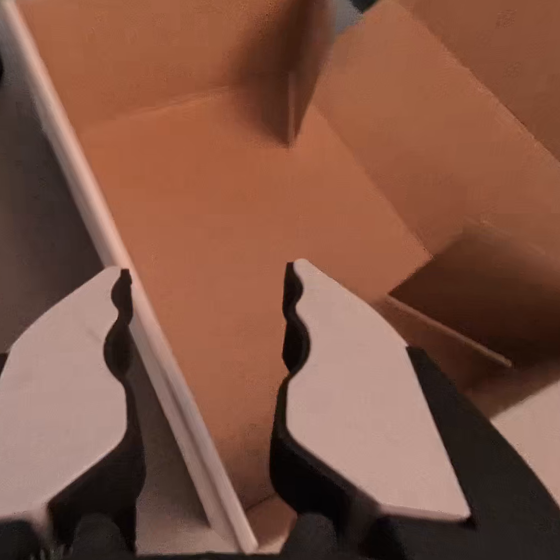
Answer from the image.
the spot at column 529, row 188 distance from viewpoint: 336 millimetres.
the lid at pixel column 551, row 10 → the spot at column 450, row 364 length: 248 millimetres.
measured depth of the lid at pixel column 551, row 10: 325 millimetres.
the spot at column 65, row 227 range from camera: 281 millimetres.
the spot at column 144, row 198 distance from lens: 305 millimetres.
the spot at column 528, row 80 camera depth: 338 millimetres.
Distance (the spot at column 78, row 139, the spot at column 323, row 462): 327 millimetres.
